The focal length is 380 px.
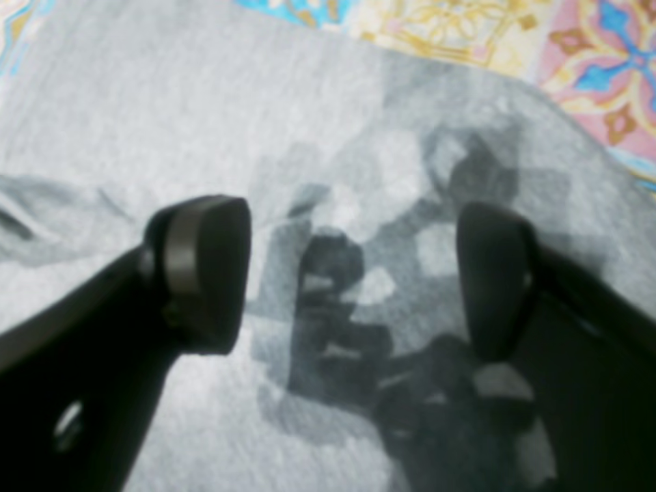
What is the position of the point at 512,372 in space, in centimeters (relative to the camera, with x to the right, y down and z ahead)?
(7.6, 5.2, 15.0)

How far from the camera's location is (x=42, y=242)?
18.5cm

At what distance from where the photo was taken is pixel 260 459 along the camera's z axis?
0.16m

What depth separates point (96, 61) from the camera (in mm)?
205

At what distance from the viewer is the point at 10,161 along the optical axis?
0.20m

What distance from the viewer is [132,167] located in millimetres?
192

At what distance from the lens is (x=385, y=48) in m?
0.18

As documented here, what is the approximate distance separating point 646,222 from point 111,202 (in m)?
0.24

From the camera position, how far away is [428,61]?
0.579 ft

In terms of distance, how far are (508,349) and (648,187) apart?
0.13 metres

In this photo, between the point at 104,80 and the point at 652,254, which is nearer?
the point at 652,254

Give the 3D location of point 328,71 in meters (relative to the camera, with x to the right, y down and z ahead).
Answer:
(0.000, -0.086, 0.184)

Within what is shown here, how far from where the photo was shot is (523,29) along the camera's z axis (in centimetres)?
17.2

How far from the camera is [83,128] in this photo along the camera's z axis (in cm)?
20.0

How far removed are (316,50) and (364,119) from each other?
4.5 cm

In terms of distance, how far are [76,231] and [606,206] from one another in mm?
241

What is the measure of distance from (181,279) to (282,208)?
0.11 metres

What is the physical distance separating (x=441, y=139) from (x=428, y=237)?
45 millimetres

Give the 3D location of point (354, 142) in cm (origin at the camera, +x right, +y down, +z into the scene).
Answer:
(1.3, -4.9, 17.6)
